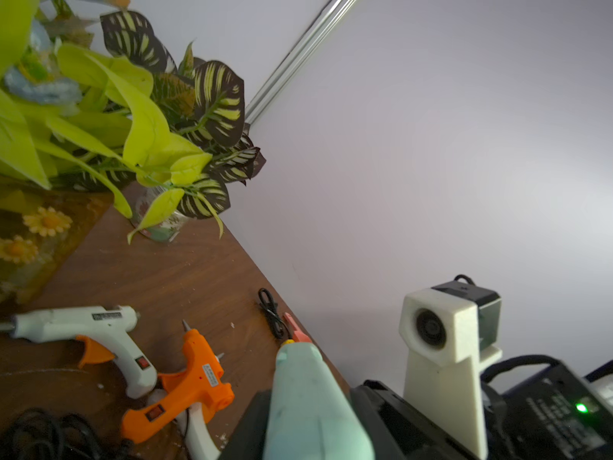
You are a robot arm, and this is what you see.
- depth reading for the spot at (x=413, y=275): 616 millimeters
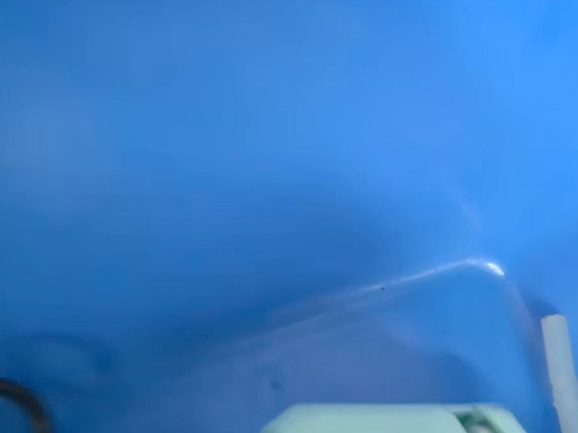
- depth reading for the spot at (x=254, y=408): 147 millimeters
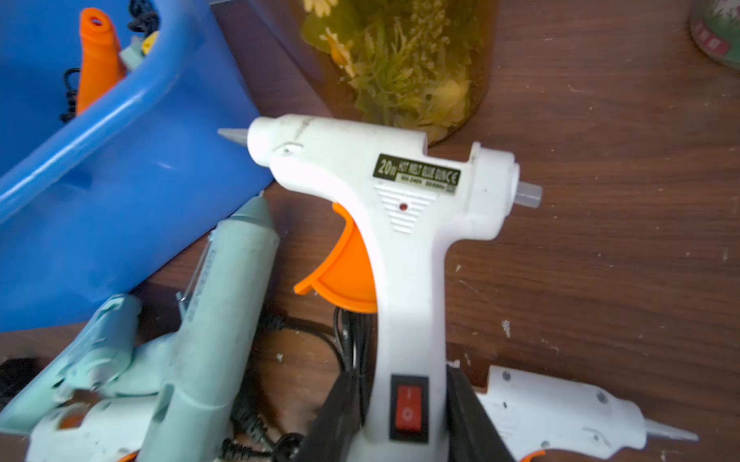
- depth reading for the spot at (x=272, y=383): 207 millimeters
